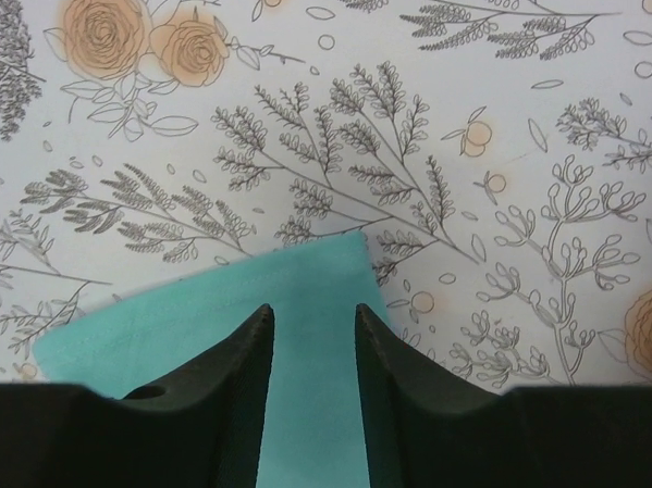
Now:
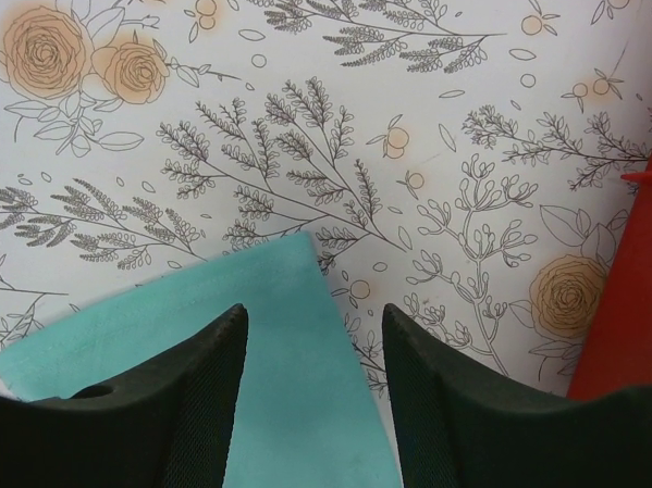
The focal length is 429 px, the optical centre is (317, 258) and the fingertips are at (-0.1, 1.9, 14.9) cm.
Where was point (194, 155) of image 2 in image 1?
[249, 144]
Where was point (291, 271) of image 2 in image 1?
[340, 275]
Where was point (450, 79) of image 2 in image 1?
[546, 67]
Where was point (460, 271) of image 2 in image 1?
[542, 290]
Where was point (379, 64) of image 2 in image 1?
[462, 48]
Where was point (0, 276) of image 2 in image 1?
[47, 261]
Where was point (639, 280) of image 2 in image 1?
out of view
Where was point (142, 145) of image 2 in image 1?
[195, 130]
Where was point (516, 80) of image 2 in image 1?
[629, 70]
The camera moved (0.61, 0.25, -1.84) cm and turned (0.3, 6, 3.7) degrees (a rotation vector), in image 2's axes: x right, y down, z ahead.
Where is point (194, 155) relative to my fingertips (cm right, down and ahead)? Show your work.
Match in image 1: (249, 144)
Lens distortion: small
Without the rotation = (249, 144) rotated by (-0.3, -6, -3.7) degrees = (195, 150)
Shift in y = 150 − 155 = -5 px, too small to triangulate
Depth ≈ 19.0 cm
Right of the camera = (x − centre x) × depth / focal length = (194 − 317) × 19.0 / 429 = -5.4 cm
Down from the camera = (y − centre y) × depth / focal length = (155 − 258) × 19.0 / 429 = -4.6 cm
Offset = (right, down, depth) − fingertips = (-5.4, -4.6, 19.0) − (-0.1, 1.9, 14.9) = (-5.3, -6.5, 4.1) cm
Between the fingers? no
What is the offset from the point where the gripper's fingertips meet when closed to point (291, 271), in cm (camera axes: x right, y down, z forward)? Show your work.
Match in image 1: (340, 275)
Lens distortion: small
Without the rotation = (340, 275) rotated by (-0.3, -6, -3.7) degrees = (296, 277)
Shift in y = 277 − 271 = 6 px, too small to triangulate
Depth ≈ 19.5 cm
Right of the camera = (x − centre x) × depth / focal length = (291 − 317) × 19.5 / 429 = -1.2 cm
Down from the camera = (y − centre y) × depth / focal length = (271 − 258) × 19.5 / 429 = 0.6 cm
Offset = (right, down, depth) − fingertips = (-1.2, 0.6, 19.5) − (-0.1, 1.9, 14.9) = (-1.1, -1.3, 4.6) cm
Between the fingers? no
